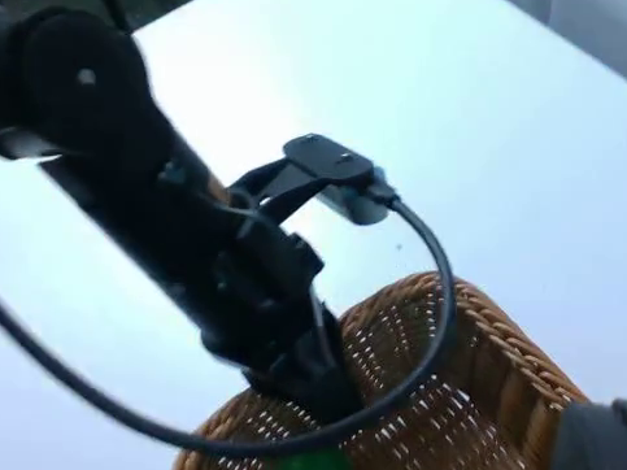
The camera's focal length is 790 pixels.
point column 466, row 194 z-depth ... 639mm
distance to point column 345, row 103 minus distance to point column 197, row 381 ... 141mm
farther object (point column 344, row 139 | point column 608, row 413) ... point column 344, row 139
